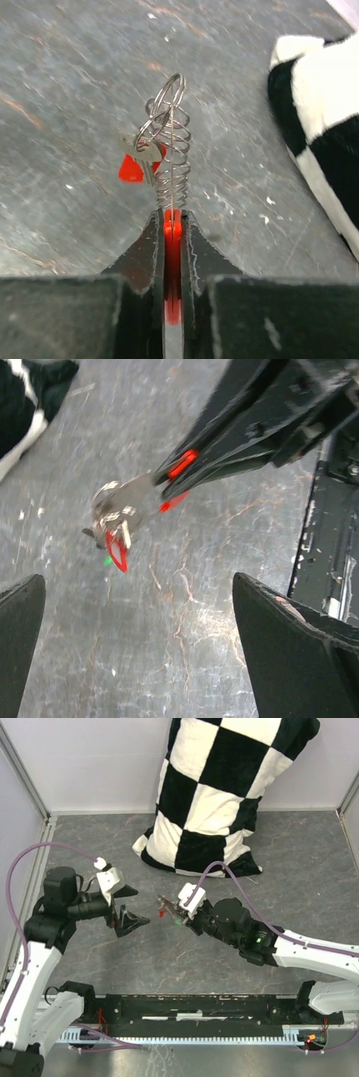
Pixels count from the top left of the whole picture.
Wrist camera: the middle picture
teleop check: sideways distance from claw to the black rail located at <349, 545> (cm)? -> 28.0 right
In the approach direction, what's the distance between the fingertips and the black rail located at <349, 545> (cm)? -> 18.2
